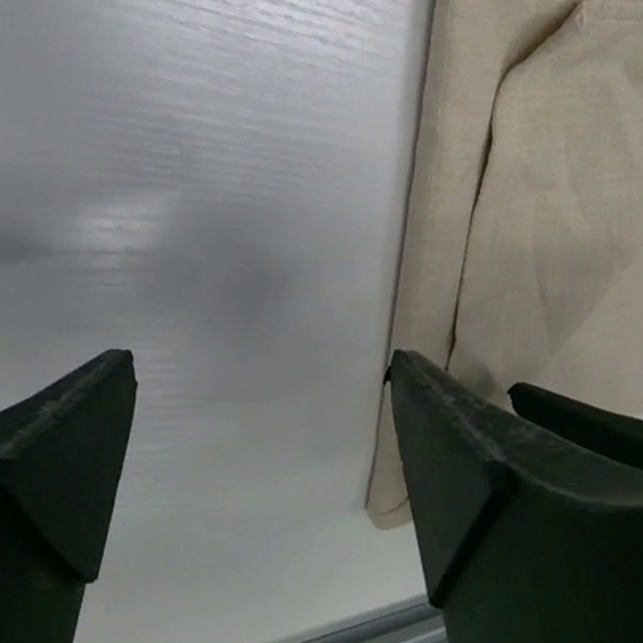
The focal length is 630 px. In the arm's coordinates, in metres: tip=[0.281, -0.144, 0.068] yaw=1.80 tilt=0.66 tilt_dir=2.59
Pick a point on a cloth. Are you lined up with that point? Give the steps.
Cloth: at (618, 67)
Going straight down, the gripper lands at: (177, 274)
Offset right in the image ≈ 0.183 m
Offset up in the image ≈ 0.054 m
Image right, in the arm's axes = (cos(yaw), sin(yaw)) = (cos(1.80), sin(1.80)) = (-0.227, 0.974)
Image up, in the arm's axes = (-sin(yaw), cos(yaw)) = (-0.974, -0.227)
Move = offset right · image right + offset up · image up = 0.183 · (-0.227, 0.974) + 0.054 · (-0.974, -0.227) = (-0.094, 0.166) m
Goal = tip + move = (0.281, -0.144) + (-0.094, 0.166) = (0.187, 0.022) m
Length of the move = √((-0.094)² + 0.166²) = 0.191 m
Lined up (within 0.02 m)? 0.191 ≥ 0.02, so no
